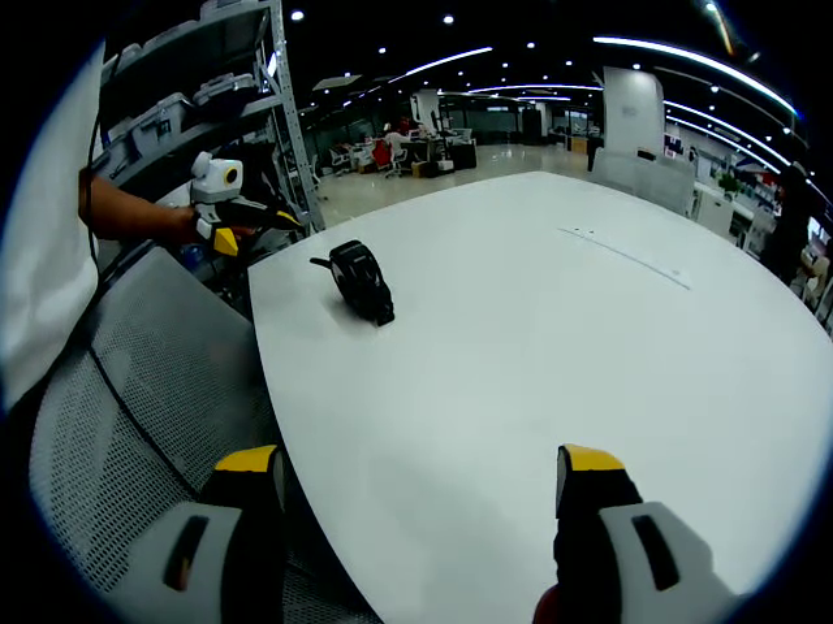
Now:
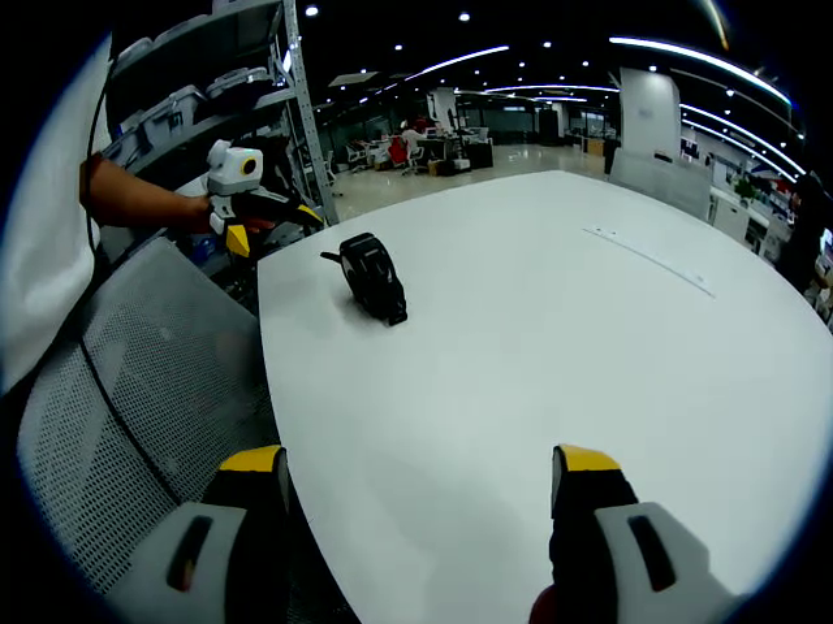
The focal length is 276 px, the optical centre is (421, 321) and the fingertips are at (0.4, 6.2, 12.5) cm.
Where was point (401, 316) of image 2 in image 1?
[389, 316]
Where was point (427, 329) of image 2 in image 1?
[416, 331]
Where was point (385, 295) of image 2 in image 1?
[374, 300]
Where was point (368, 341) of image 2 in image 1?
[360, 343]
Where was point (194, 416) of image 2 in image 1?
[198, 417]
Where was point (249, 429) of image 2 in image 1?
[250, 428]
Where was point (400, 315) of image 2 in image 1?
[387, 316]
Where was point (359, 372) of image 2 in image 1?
[353, 371]
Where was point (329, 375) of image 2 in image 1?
[325, 374]
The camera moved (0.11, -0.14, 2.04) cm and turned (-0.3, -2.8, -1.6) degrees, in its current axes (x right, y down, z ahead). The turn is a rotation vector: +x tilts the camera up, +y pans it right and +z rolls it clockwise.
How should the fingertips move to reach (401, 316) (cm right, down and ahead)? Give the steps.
Same point in image 1: (389, 316)
Lens distortion: small
Without the rotation = (389, 316) rotated by (0.3, 2.8, 1.6) degrees = (403, 314)
Disparity in x = 403 − 401 = 2 px, too small to triangulate
Estimated depth ≈ 30.5 cm
Right of the camera = (x − centre x) × depth / focal length = (401 − 421) × 30.5 / 276 = -2.2 cm
Down from the camera = (y − centre y) × depth / focal length = (316 − 321) × 30.5 / 276 = -0.6 cm
Offset = (right, down, depth) − fingertips = (-2.2, -0.6, 30.5) − (0.4, 6.2, 12.5) = (-2.6, -6.8, 18.0) cm
Would closing now pinch that exact spot? no
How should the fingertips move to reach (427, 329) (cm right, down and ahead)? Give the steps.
Same point in image 1: (416, 331)
Lens distortion: small
Without the rotation = (416, 331) rotated by (0.3, 2.8, 1.6) degrees = (429, 330)
Disparity in x = 429 − 427 = 2 px, too small to triangulate
Estimated depth ≈ 29.4 cm
Right of the camera = (x − centre x) × depth / focal length = (427 − 421) × 29.4 / 276 = 0.6 cm
Down from the camera = (y − centre y) × depth / focal length = (329 − 321) × 29.4 / 276 = 0.9 cm
Offset = (right, down, depth) − fingertips = (0.6, 0.9, 29.4) − (0.4, 6.2, 12.5) = (0.2, -5.3, 16.9) cm
Would closing now pinch that exact spot? no
